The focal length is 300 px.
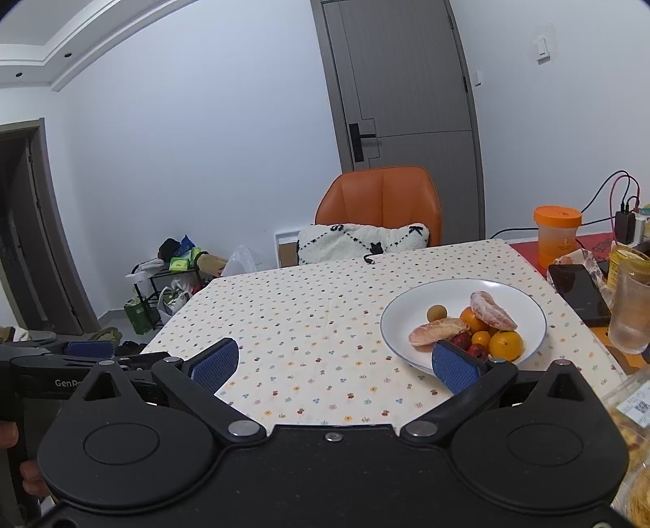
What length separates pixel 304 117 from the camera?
168.6 centimetres

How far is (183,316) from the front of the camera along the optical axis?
0.56 meters

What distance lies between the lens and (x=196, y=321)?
0.53 meters

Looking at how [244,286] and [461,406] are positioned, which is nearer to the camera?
[461,406]

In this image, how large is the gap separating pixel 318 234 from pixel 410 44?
1410mm

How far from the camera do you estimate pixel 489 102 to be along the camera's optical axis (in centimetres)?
134.7

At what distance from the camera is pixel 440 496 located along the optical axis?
37 millimetres

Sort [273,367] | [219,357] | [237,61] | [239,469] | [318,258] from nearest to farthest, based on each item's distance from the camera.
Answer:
[239,469]
[219,357]
[273,367]
[318,258]
[237,61]

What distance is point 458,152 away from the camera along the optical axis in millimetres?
1692

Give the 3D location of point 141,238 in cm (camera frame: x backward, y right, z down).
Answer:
(-202.4, -150.5, -23.4)

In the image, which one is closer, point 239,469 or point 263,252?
point 239,469

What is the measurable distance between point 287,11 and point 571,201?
191.0 cm

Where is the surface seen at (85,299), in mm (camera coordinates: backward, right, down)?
(-2071, -2277, 287)

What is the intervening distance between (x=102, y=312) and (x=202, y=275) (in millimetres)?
1460

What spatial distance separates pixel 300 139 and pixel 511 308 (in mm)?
1682

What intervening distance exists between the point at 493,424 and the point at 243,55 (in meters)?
2.12

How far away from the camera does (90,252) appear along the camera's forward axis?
2095 mm

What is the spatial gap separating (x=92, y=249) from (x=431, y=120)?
2905 millimetres

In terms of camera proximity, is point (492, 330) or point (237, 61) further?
point (237, 61)

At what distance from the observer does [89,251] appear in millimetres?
2096

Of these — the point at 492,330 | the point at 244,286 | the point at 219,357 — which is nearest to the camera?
the point at 219,357

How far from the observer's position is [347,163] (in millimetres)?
1770

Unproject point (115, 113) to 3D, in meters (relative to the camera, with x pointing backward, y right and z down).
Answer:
(-1.653, -1.691, -1.190)
